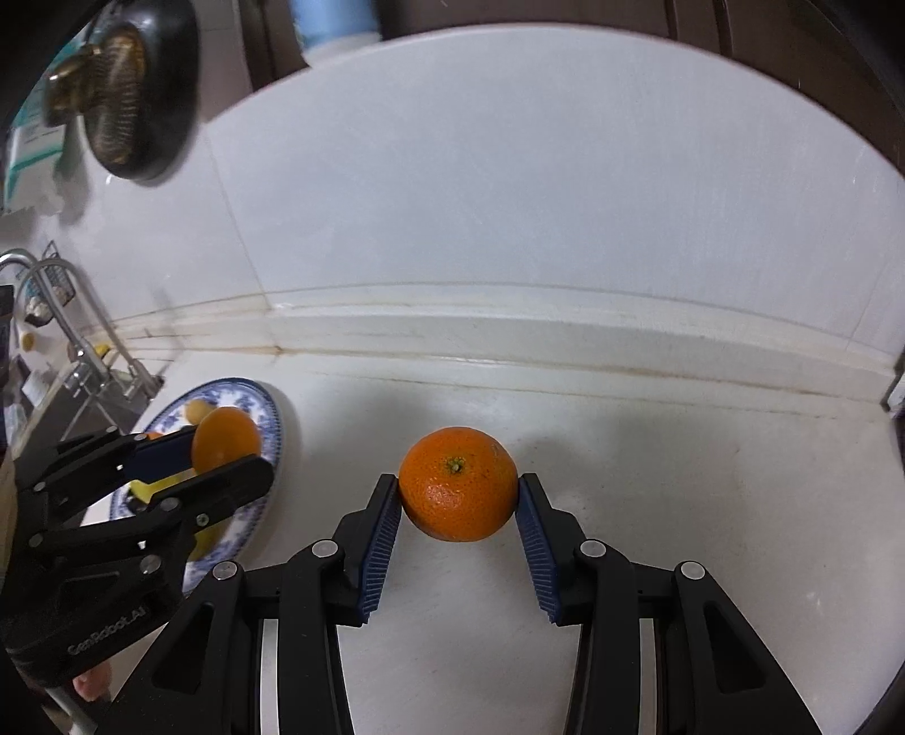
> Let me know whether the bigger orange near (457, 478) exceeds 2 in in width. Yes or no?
No.
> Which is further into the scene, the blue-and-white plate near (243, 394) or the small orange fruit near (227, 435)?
The blue-and-white plate.
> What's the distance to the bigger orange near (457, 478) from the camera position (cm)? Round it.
Roughly 10 cm.
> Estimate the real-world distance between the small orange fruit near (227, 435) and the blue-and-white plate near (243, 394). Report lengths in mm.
Roughly 179 mm.
